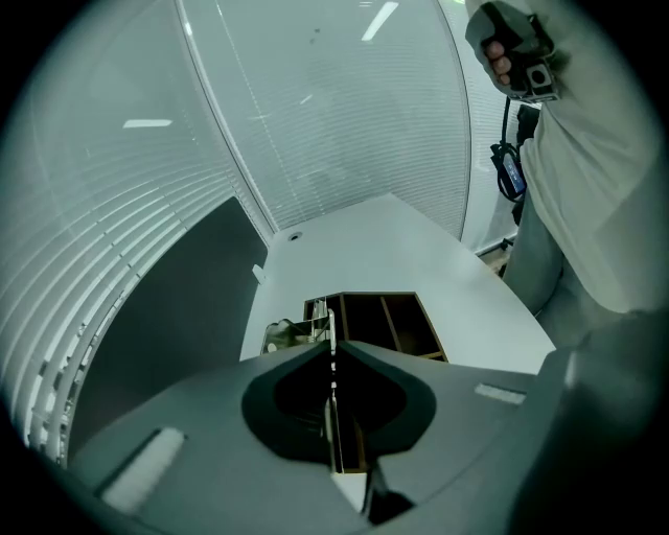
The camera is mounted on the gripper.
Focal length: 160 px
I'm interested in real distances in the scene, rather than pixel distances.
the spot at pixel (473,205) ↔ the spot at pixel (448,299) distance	36.3 inches
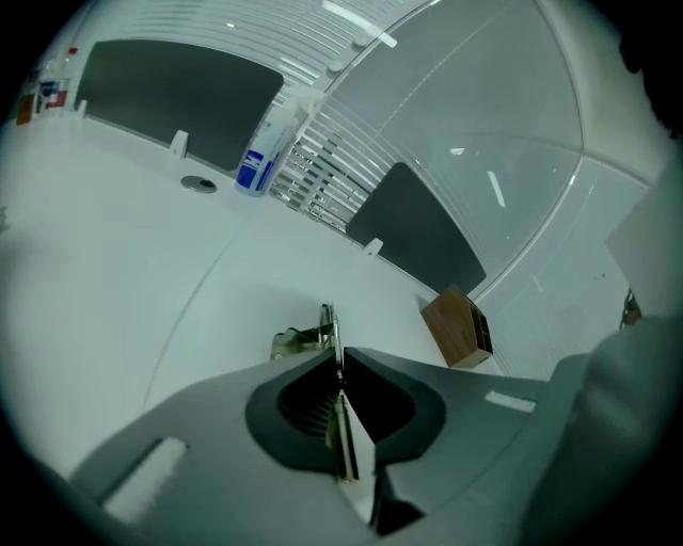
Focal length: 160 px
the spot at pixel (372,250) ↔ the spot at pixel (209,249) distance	15.3 inches
